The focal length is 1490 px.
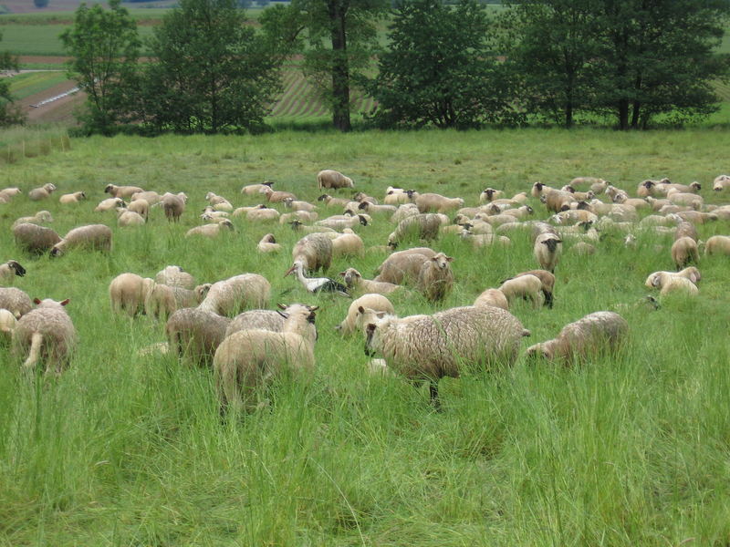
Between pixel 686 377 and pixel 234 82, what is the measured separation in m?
64.3

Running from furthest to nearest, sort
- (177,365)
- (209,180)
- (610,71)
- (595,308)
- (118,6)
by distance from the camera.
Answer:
(118,6), (610,71), (209,180), (595,308), (177,365)

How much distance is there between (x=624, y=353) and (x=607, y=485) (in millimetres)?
4102

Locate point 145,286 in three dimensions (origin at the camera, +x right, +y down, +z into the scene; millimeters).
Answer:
(-2343, 141, 15875)

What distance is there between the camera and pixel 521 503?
6.55 meters

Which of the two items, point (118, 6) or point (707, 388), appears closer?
point (707, 388)

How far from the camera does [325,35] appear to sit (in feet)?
222

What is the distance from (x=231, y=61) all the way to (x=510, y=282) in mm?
58426

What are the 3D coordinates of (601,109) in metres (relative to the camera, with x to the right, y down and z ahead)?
(10.73, -7.42, 67.37)

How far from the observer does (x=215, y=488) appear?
7.21m

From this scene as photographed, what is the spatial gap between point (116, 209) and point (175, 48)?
44.4m

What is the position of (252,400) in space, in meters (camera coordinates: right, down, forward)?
(-0.70, 0.79, 9.25)

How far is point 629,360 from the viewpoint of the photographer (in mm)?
9875

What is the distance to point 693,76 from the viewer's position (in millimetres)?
61500

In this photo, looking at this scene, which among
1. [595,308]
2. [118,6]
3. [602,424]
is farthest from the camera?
[118,6]

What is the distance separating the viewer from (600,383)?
8414mm

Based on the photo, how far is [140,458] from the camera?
26.0ft

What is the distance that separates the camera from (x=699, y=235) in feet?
73.8

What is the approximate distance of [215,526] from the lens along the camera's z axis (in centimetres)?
666

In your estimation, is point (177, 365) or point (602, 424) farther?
point (177, 365)

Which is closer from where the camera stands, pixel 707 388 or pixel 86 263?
pixel 707 388

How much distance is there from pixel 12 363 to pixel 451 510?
178 inches

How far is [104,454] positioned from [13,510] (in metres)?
0.93
